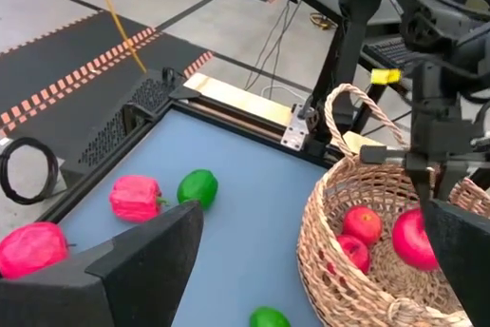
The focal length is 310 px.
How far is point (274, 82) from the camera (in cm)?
256.7
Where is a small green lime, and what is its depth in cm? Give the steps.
Pixel: (197, 188)
Edge pixels: (181, 183), (216, 192)
Span in pixels = √((216 − 181)² + (192 − 183)²) = 36 px
Actual span ≈ 6.3 cm
Depth = focal length × actual span / span in pixels = 310 × 6.3 / 36 = 54.2 cm
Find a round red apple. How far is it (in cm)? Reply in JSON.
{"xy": [412, 247], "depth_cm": 39.4}
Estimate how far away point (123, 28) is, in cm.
253.4
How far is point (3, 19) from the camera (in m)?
2.189
